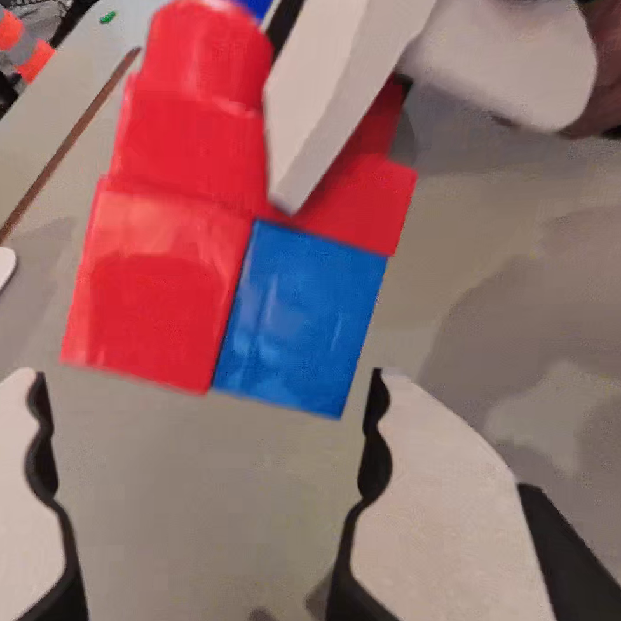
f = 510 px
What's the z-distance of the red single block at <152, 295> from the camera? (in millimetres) about 103 millimetres
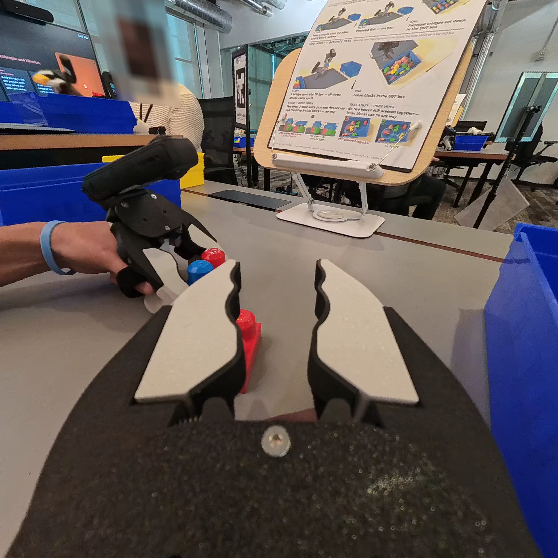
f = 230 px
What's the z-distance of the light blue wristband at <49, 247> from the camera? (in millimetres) about 243 millimetres
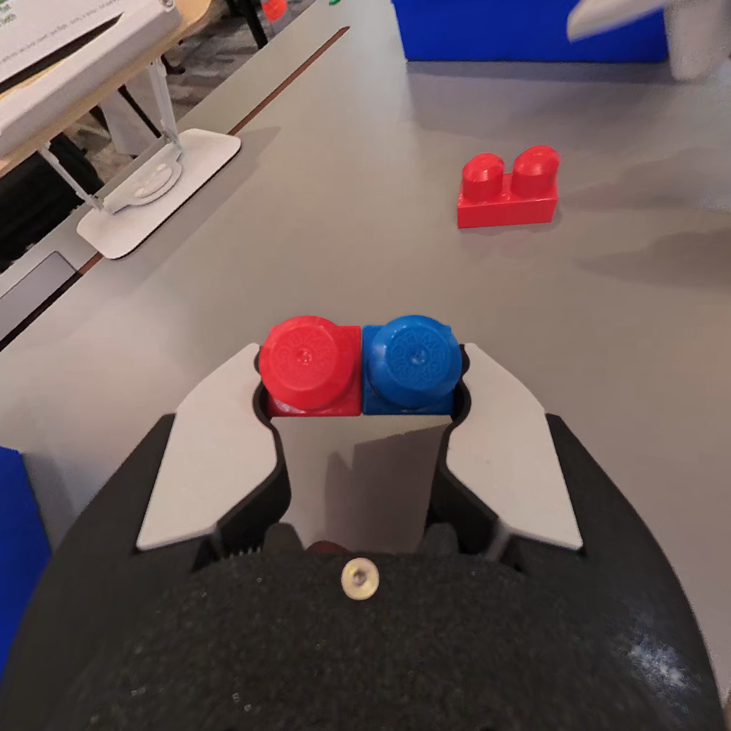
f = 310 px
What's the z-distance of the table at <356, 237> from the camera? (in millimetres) about 265 millimetres
